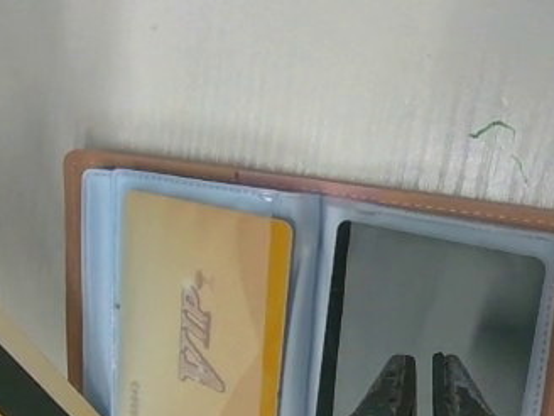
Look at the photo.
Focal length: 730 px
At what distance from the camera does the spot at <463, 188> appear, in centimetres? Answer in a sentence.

The spot at <463, 188> is at a depth of 17.4 cm.

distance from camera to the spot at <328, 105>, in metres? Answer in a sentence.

Looking through the camera, the spot at <328, 105> is about 0.192 m away.

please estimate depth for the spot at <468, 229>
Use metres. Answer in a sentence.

The distance from the camera to the spot at <468, 229> is 0.167 m.

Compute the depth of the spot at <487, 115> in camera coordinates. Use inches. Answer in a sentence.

The distance from the camera to the spot at <487, 115> is 6.7 in.

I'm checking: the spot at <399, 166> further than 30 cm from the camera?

No.

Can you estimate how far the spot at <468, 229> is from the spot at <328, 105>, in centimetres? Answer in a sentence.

From the spot at <328, 105> to the spot at <468, 229> it is 5.1 cm.

